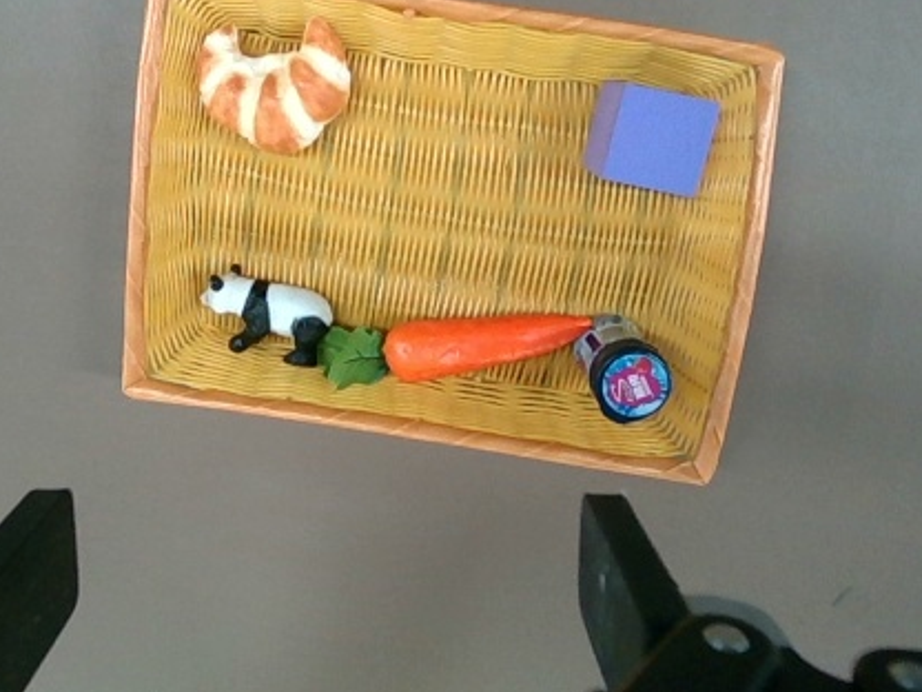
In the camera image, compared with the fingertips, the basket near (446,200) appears higher.
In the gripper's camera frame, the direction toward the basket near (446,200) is up.
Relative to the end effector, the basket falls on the right.
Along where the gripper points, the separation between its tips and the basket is 17.3 inches.
